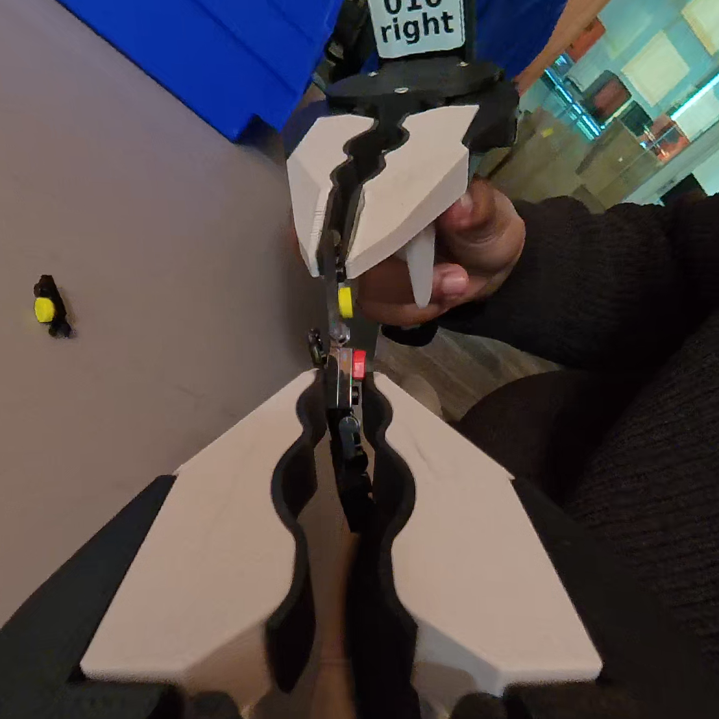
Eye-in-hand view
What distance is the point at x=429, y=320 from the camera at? About 294 millimetres from the camera.
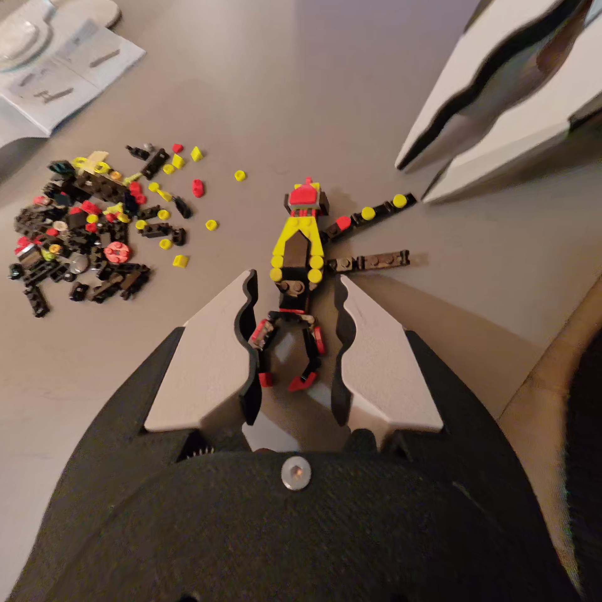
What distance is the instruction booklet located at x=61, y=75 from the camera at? About 274 millimetres from the camera.
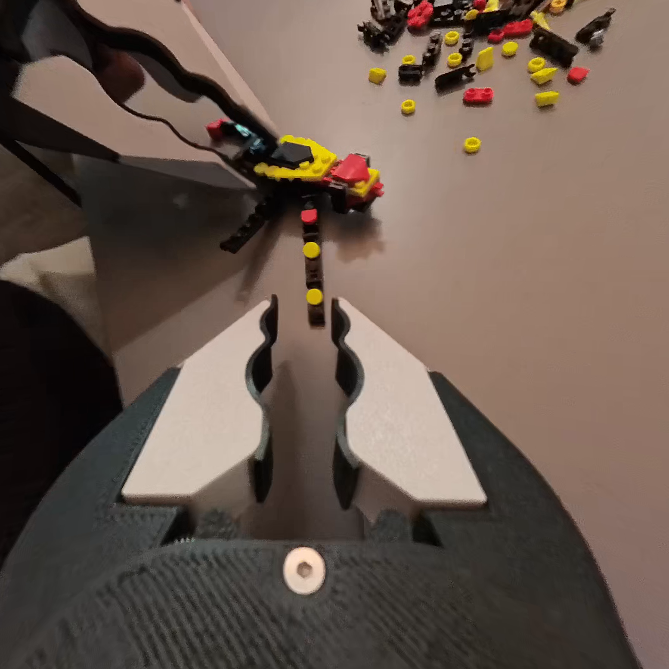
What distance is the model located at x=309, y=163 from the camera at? About 175 millimetres from the camera.
